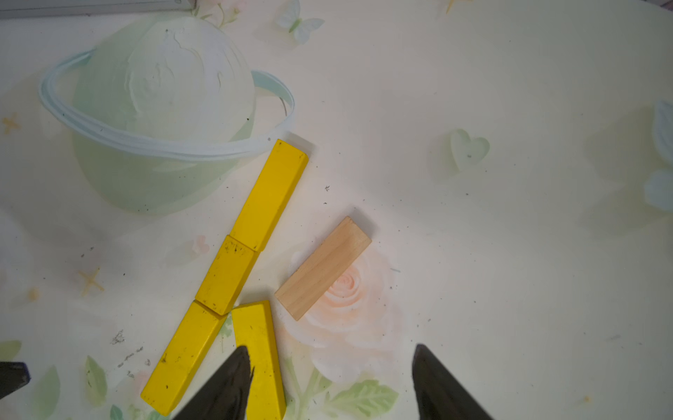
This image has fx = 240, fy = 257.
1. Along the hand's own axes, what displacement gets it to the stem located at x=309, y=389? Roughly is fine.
left: 2cm, down: 13cm, forward: 6cm
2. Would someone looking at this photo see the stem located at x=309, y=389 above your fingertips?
no
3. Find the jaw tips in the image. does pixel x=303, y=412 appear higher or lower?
lower
